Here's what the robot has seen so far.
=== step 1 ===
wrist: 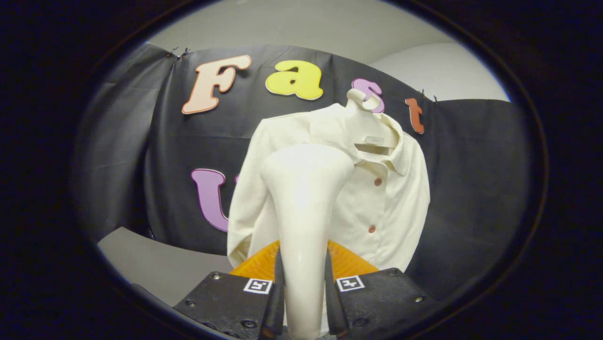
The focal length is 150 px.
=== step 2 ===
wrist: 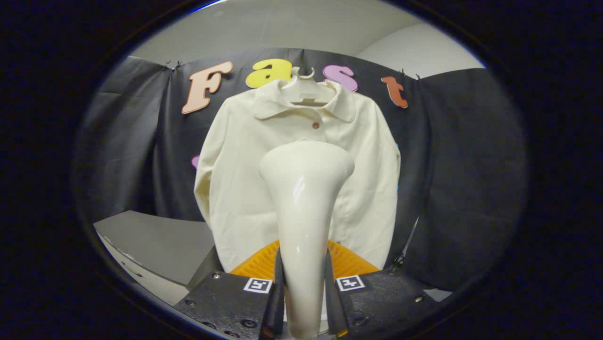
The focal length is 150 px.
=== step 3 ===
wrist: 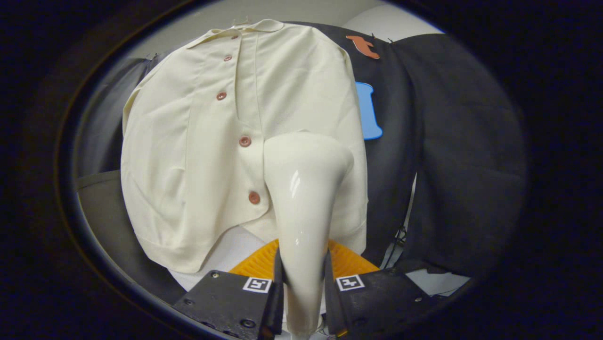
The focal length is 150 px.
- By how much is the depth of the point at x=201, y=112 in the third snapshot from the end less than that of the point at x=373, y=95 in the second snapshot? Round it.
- 24 centimeters
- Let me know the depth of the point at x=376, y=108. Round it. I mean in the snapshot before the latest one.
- 35 centimeters
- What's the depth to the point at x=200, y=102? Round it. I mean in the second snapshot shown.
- 51 centimeters
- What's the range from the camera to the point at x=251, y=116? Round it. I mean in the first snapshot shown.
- 49 centimeters
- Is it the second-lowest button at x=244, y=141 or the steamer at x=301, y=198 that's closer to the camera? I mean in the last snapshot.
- The steamer
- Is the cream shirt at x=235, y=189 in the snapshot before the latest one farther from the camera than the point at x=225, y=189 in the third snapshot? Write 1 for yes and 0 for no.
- 1
